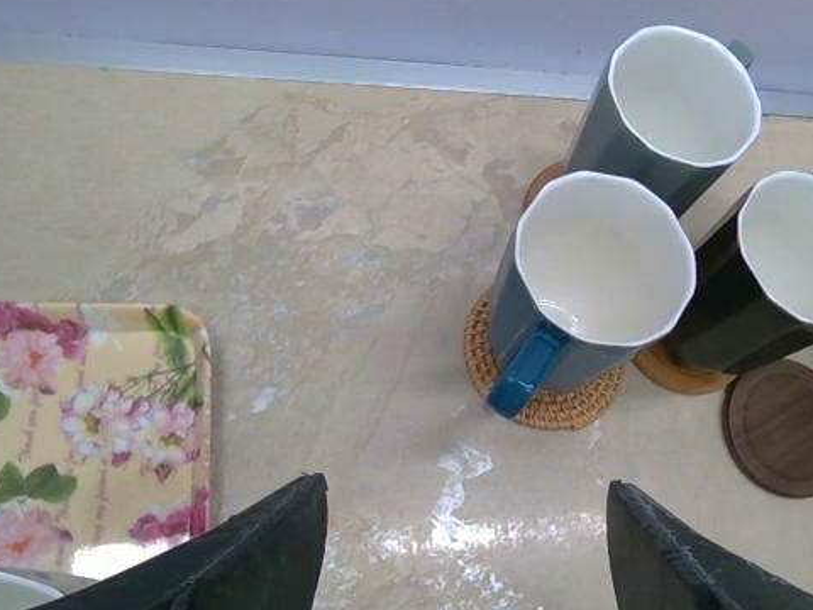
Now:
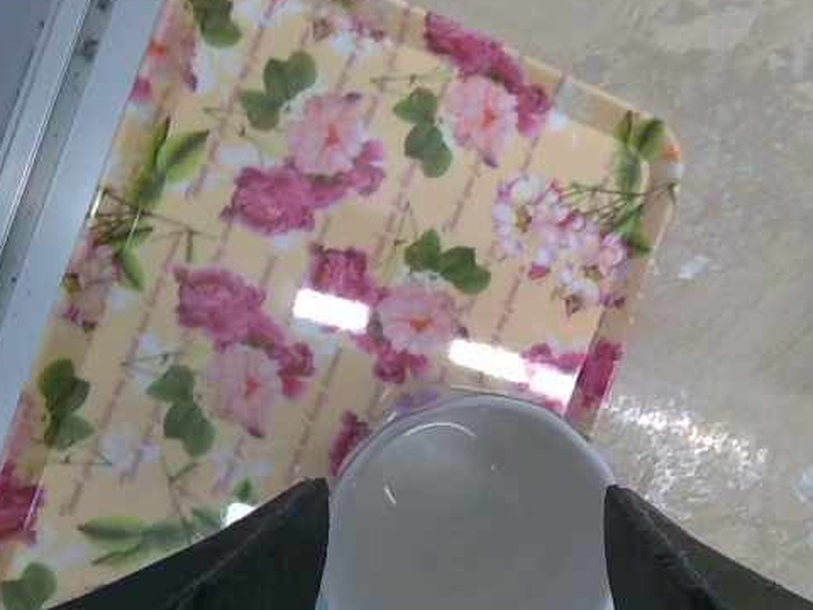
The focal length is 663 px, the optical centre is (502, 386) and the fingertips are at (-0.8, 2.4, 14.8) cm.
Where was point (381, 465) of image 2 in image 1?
out of view
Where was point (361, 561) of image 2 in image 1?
out of view
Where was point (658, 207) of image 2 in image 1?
[201, 368]
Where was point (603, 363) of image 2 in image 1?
[199, 507]
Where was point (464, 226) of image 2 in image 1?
[39, 449]
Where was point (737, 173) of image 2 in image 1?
[273, 316]
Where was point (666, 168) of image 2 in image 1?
[197, 337]
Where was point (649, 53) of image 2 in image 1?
[164, 260]
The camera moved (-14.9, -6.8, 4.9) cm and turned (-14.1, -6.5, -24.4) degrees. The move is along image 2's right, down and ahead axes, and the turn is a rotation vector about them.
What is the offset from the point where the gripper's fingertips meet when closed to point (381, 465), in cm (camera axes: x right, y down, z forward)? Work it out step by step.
Match in image 1: out of view, so can't triangulate
Depth by eye ≈ 17.7 cm
Right of the camera = (x − centre x) × depth ÷ focal length = (381 − 502) × 17.7 ÷ 663 = -3.2 cm
Down from the camera = (y − centre y) × depth ÷ focal length = (465 − 386) × 17.7 ÷ 663 = 2.1 cm
Offset = (right, down, depth) − fingertips = (-3.2, 2.1, 17.7) − (-0.8, 2.4, 14.8) = (-2.4, -0.3, 2.9) cm
Between the fingers? no
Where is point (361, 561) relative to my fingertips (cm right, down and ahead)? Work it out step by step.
Match in image 1: out of view, so can't triangulate
Depth by eye ≈ 17.4 cm
Right of the camera = (x − centre x) × depth ÷ focal length = (361 − 502) × 17.4 ÷ 663 = -3.7 cm
Down from the camera = (y − centre y) × depth ÷ focal length = (561 − 386) × 17.4 ÷ 663 = 4.6 cm
Offset = (right, down, depth) − fingertips = (-3.7, 4.6, 17.4) − (-0.8, 2.4, 14.8) = (-2.9, 2.2, 2.6) cm
Between the fingers? no
